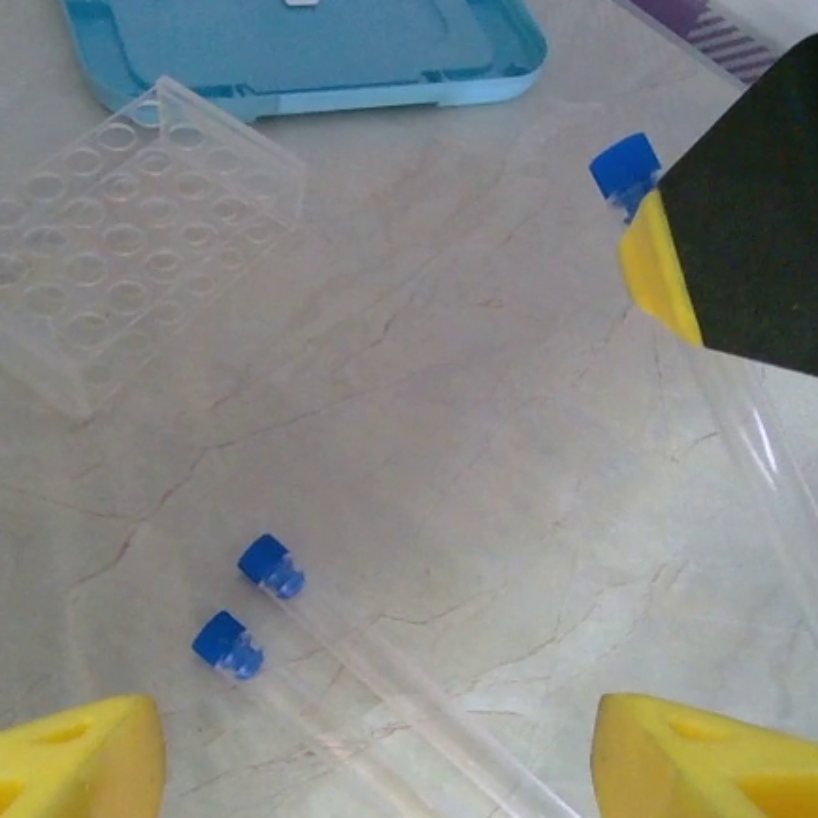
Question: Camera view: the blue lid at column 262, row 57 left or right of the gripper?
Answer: Left.

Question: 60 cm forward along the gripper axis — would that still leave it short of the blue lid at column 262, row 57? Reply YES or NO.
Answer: NO.

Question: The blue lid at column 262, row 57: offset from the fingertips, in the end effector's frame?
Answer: Left 5.5 cm, up 9.0 cm, forward 35.2 cm.

